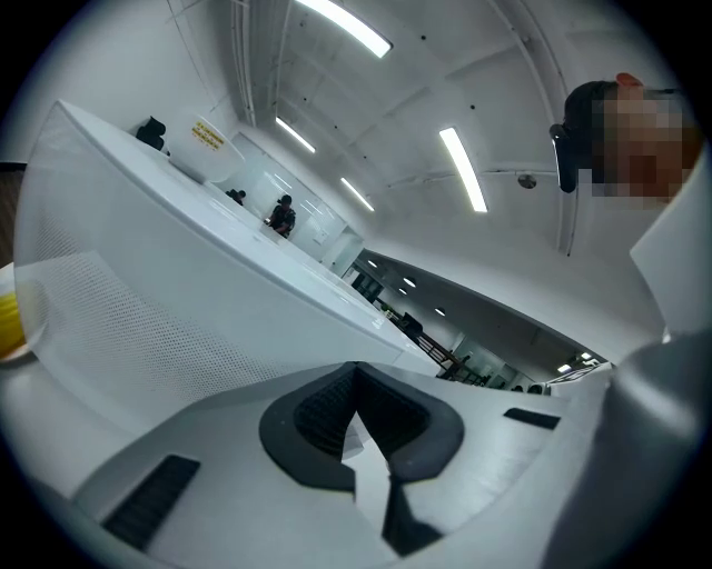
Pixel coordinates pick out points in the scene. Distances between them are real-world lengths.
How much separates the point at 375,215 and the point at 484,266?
3983 mm

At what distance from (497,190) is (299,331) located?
3655 mm

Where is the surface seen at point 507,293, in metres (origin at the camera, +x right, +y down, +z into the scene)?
(2.647, 0.210, 2.303)

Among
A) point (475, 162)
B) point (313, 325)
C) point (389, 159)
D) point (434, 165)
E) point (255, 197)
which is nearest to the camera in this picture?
point (313, 325)

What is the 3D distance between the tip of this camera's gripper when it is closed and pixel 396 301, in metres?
6.271

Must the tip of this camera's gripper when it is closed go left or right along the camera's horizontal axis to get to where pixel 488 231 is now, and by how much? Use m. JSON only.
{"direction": "right", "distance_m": 2.794}

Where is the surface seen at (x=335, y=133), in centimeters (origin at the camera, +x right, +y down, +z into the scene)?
(-49.3, -391.3, 357.6)

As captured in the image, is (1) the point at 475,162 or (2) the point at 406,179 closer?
(1) the point at 475,162

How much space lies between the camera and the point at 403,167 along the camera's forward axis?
11.395ft

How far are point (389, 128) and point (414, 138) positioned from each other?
21.80 inches

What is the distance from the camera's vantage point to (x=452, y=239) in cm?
350.3

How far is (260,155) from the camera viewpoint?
3.757 metres

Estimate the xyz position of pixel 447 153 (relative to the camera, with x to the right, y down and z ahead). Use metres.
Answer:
(1.715, -2.353, 2.407)

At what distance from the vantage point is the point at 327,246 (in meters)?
5.397

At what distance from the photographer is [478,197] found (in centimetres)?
173.5

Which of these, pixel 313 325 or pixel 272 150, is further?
pixel 272 150

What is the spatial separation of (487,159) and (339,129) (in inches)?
137.91

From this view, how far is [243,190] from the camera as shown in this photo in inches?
146.12

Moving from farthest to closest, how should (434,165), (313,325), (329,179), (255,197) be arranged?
(329,179) → (255,197) → (434,165) → (313,325)

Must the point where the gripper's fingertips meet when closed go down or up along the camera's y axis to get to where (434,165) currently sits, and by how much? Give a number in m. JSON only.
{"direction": "up", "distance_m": 2.459}

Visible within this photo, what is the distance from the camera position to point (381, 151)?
3416mm

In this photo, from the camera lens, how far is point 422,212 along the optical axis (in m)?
4.470

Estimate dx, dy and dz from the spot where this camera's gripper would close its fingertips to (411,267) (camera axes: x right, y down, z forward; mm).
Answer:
(1448, -428, 4058)

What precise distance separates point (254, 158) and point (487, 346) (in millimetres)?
8954

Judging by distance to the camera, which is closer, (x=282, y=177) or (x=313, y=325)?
(x=313, y=325)

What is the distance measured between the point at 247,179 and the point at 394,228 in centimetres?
459.5

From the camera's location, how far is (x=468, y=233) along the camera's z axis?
322.1cm
